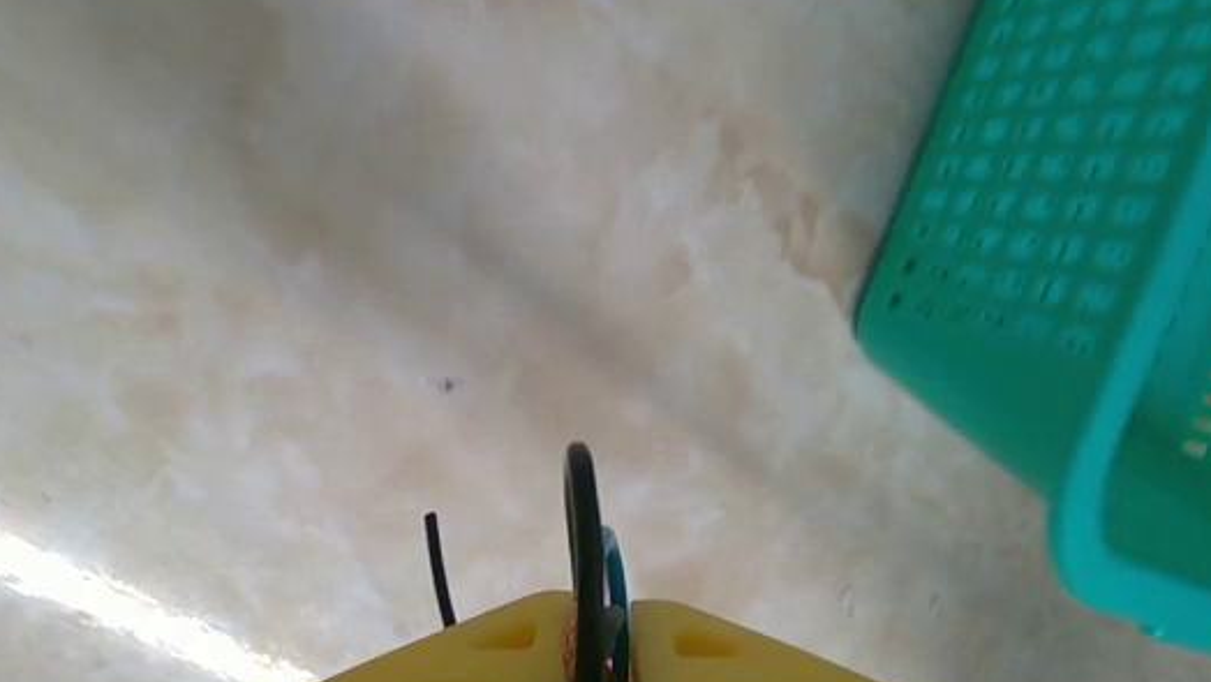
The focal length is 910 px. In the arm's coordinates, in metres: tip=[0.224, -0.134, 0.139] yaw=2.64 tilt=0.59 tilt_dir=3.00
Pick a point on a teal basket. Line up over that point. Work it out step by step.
Teal basket: pixel (1110, 285)
Going straight down, the gripper lands at: (291, 335)
Offset right in the image ≈ 0.150 m
Offset up in the image ≈ 0.014 m
Image right, in the arm's axes = (cos(yaw), sin(yaw)) = (cos(2.64), sin(2.64)) = (-0.877, 0.481)
Image up, in the arm's axes = (-sin(yaw), cos(yaw)) = (-0.481, -0.877)
Move = offset right · image right + offset up · image up = 0.150 · (-0.877, 0.481) + 0.014 · (-0.481, -0.877) = (-0.138, 0.060) m
Target = tip + move = (0.224, -0.134) + (-0.138, 0.060) = (0.086, -0.074) m
Distance to move = √((-0.138)² + 0.060²) = 0.150 m
Lined up before the move (within 0.02 m)? 0.150 ≥ 0.02, so no
